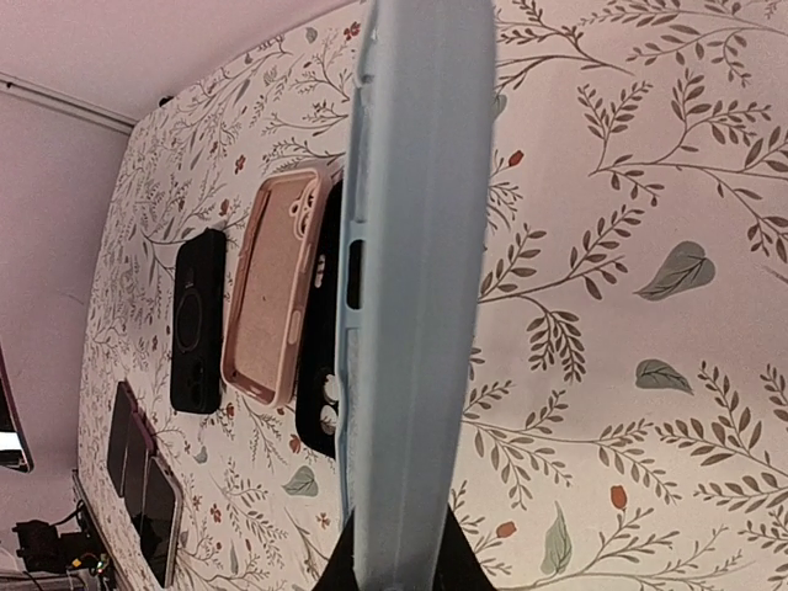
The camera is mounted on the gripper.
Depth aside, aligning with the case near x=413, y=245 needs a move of 0.0 centimeters right and 7.2 centimeters up.
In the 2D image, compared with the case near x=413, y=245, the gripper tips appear lower.
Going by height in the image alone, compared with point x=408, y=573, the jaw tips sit higher.
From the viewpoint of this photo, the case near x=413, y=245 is 4.6 centimeters away.
